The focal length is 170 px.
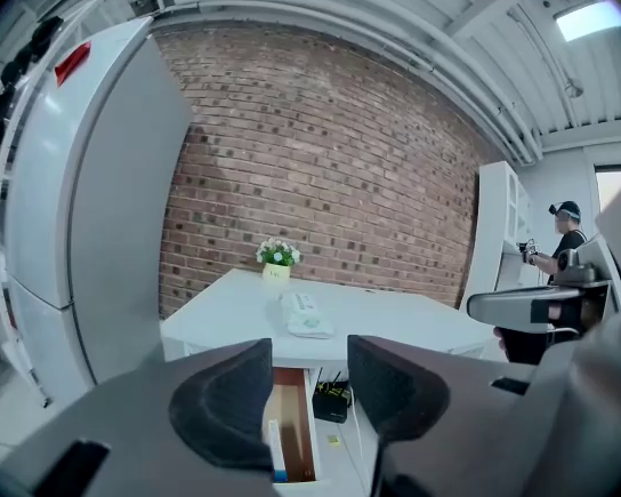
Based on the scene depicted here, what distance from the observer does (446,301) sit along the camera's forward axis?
1.203m

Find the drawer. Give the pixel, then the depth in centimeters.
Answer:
(296, 408), 36.4 centimeters

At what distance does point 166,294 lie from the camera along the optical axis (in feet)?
2.445

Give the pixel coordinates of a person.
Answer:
[566, 241]

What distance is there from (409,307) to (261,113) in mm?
1226

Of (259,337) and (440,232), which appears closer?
(259,337)

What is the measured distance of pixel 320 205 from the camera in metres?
0.891

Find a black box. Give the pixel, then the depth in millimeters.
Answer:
(332, 398), 862 millimeters

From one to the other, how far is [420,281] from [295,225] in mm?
960

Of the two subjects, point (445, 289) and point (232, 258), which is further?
point (445, 289)

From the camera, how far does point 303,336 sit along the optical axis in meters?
0.345

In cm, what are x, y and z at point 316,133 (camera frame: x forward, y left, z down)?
(85.1, -3.6, -63.2)

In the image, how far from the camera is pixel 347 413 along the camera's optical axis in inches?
29.62

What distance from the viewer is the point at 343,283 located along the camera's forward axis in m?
0.960

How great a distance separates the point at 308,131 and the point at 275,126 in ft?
0.585

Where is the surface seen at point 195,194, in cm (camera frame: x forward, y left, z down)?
(74.6, 56.6, -27.2)

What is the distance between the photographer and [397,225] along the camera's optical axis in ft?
3.314

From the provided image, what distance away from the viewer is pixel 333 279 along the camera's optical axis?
0.944 m

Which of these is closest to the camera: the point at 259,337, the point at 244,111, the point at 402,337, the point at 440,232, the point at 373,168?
the point at 259,337

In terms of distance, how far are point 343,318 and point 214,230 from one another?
2.334ft
